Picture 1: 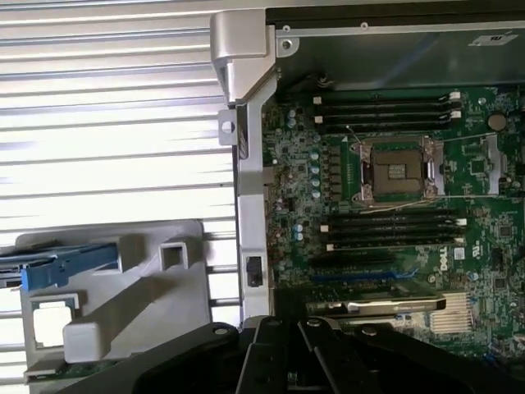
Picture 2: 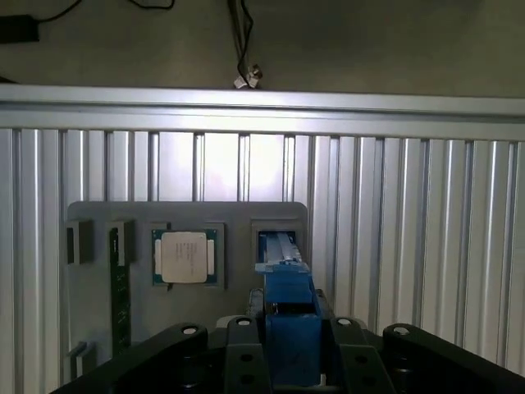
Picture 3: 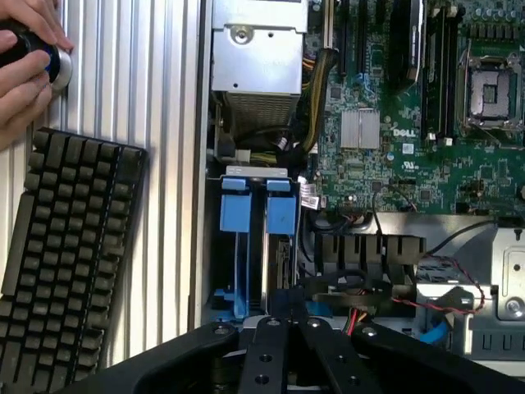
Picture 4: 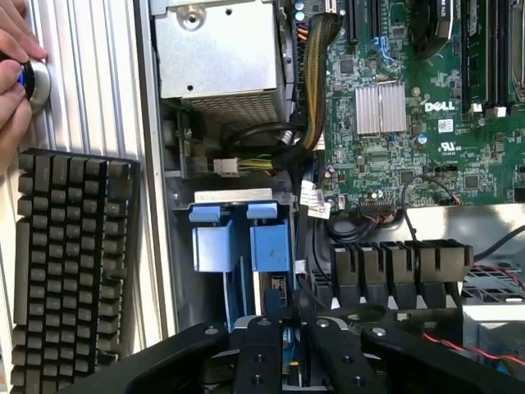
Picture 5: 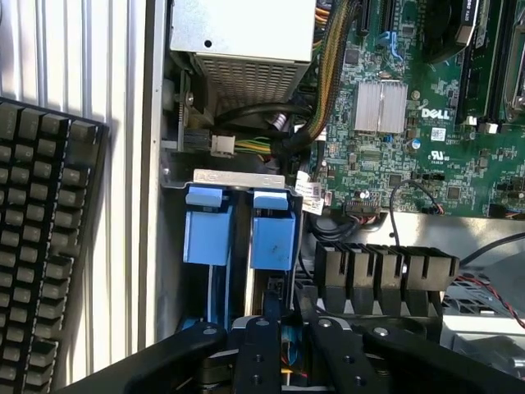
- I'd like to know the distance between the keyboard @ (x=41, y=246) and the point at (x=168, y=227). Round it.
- 0.20 m.
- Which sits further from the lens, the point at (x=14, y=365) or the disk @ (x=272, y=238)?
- The point at (x=14, y=365).
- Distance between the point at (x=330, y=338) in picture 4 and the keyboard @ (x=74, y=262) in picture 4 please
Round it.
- 0.32 m.
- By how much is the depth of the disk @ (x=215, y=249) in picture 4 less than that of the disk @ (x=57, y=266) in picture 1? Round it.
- 0.05 m.
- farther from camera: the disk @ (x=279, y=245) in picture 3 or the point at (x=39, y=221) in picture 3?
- The point at (x=39, y=221) in picture 3.
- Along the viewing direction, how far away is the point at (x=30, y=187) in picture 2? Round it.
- 0.28 m.
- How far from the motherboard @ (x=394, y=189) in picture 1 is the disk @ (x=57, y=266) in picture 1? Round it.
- 0.33 m.
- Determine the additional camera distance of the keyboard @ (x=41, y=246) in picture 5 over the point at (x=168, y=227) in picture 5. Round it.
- 0.13 m.
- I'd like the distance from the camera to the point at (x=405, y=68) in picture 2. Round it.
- 1.10 m.
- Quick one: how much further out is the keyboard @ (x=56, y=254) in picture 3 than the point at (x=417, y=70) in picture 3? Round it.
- 0.05 m.
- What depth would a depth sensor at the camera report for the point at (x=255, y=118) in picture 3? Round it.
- 0.30 m.
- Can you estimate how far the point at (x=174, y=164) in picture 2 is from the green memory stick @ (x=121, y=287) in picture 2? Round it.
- 0.11 m.
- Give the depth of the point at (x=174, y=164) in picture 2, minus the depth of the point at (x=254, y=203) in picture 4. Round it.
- 0.10 m.
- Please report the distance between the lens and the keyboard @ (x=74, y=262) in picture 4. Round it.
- 0.34 m.
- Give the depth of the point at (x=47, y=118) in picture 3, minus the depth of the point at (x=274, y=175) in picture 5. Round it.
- 0.23 m.
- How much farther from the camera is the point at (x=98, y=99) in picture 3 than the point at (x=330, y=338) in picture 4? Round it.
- 0.30 m.
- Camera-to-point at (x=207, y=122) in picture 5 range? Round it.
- 0.21 m.
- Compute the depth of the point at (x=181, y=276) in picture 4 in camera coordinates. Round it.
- 0.19 m.
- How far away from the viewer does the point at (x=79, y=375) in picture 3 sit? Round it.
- 0.36 m.
